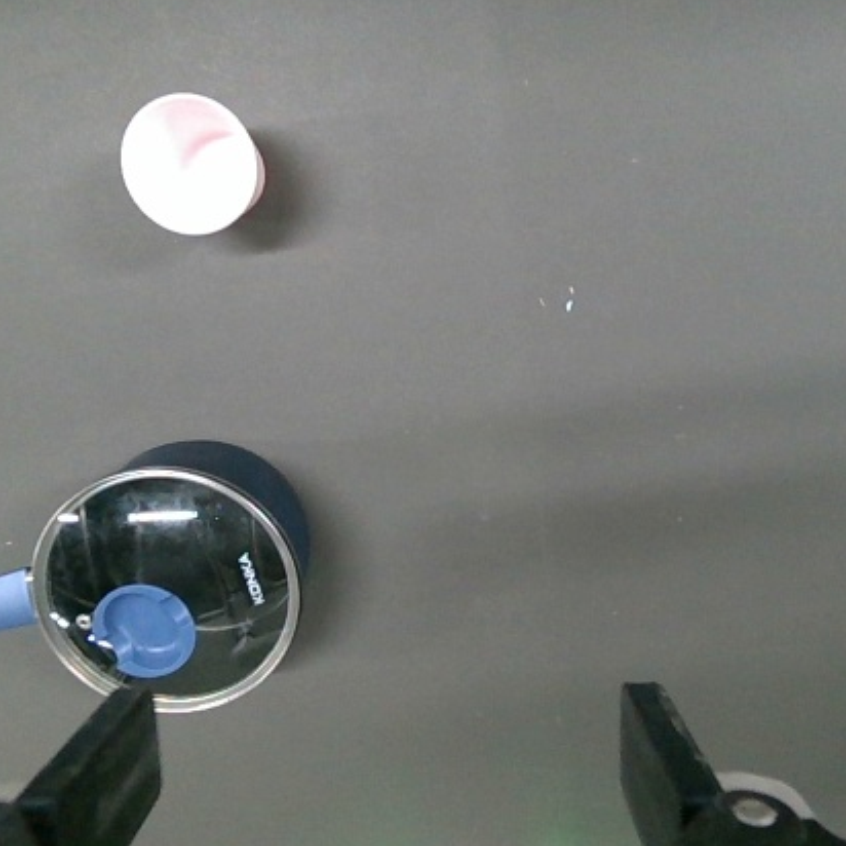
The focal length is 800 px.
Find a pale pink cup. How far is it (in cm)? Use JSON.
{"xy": [187, 161], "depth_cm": 50.8}
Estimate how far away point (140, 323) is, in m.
0.55
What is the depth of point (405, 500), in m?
0.59
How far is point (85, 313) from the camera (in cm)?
54.8
